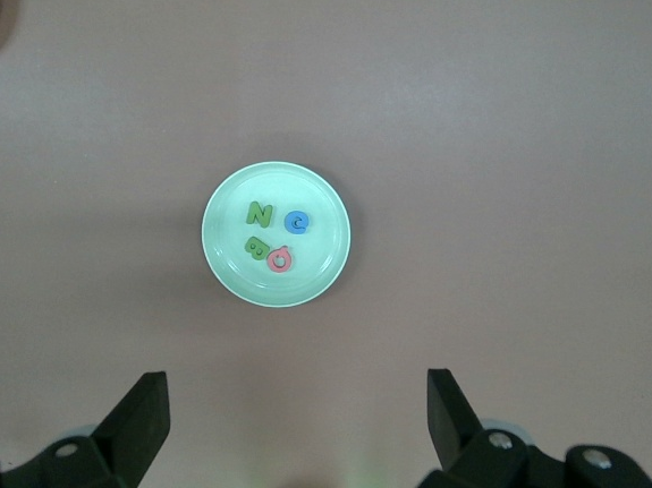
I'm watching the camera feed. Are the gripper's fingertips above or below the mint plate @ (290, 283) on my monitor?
In the photo, the gripper's fingertips are below the mint plate @ (290, 283).
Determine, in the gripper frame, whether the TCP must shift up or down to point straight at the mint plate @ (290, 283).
You'd move down.
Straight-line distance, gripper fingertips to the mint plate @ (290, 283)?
Looks like 45.0cm.
